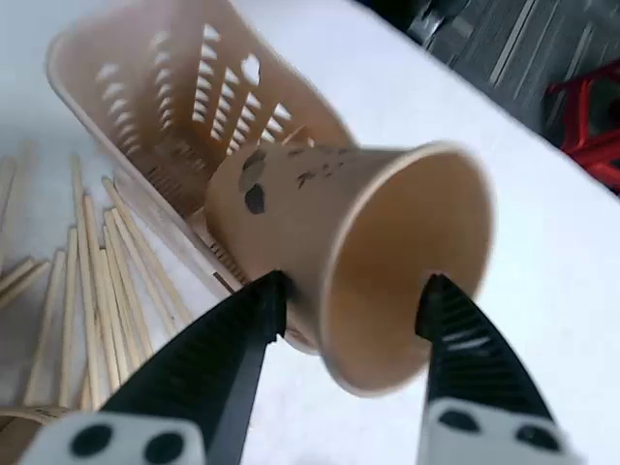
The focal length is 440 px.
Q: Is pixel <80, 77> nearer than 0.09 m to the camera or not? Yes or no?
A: No
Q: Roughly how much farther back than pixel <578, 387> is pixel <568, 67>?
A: Depth difference is 0.920 m.
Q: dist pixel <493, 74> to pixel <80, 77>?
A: Roughly 1.249 m.
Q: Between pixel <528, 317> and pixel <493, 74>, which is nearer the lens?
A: Pixel <528, 317>.
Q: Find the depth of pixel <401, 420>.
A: Looks like 0.321 m.
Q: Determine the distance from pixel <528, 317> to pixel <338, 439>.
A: Approximately 0.186 m.
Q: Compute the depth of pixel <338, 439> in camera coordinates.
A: 0.306 m or so.
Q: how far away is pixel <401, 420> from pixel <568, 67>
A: Around 1.333 m.
